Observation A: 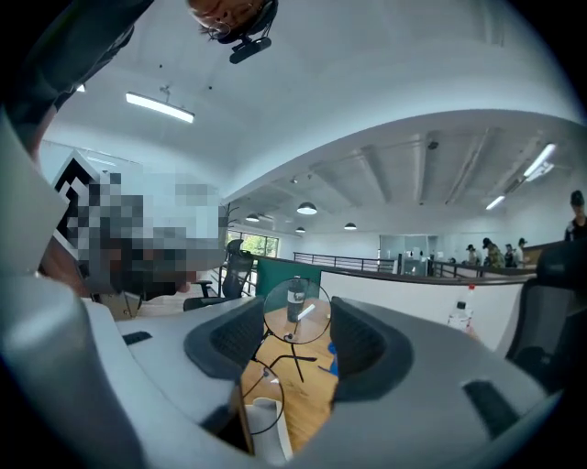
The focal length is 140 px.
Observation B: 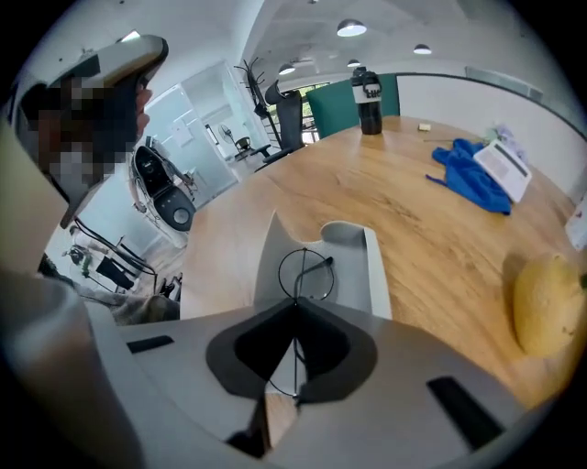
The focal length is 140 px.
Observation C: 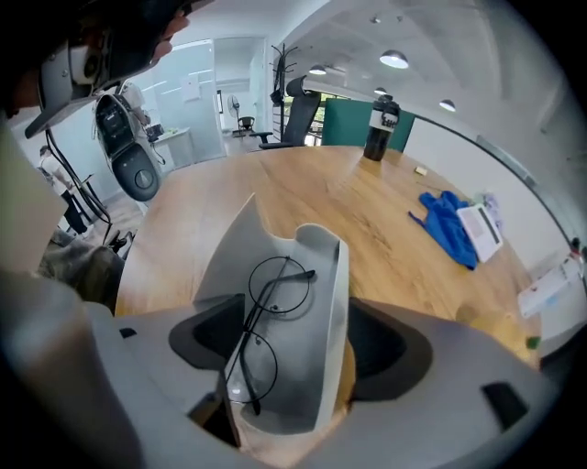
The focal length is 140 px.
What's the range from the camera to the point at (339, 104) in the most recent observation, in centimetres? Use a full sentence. The point at (339, 104) in the most recent observation sits 73 cm from the camera.
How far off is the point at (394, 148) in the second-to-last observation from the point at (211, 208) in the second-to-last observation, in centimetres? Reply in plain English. Straight-line distance, the point at (211, 208) in the second-to-last observation to the point at (394, 148) in the second-to-last observation: 50 cm.
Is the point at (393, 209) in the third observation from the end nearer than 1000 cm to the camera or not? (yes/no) Yes.
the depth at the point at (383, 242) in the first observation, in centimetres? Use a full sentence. The z-distance from the camera to the point at (383, 242) in the first observation is 469 cm.
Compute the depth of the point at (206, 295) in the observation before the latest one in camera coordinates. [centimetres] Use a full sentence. The depth of the point at (206, 295) in the observation before the latest one is 17 cm.
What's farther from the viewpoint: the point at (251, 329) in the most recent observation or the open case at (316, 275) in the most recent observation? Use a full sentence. Between the point at (251, 329) in the most recent observation and the open case at (316, 275) in the most recent observation, the greater distance from the camera belongs to the open case at (316, 275) in the most recent observation.
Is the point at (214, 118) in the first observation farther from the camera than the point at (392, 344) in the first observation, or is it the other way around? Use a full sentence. Of the two, the point at (214, 118) in the first observation and the point at (392, 344) in the first observation, the farther is the point at (214, 118) in the first observation.
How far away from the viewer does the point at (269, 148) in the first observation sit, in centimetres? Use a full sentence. The point at (269, 148) in the first observation sits 192 cm from the camera.
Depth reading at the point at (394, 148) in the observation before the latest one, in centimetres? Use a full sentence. The photo places the point at (394, 148) in the observation before the latest one at a depth of 26 cm.
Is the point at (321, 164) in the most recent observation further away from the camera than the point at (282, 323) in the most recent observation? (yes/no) Yes.
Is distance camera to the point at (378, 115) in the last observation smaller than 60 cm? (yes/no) Yes.
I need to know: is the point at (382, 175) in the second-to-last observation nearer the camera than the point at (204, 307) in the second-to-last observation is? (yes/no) No.
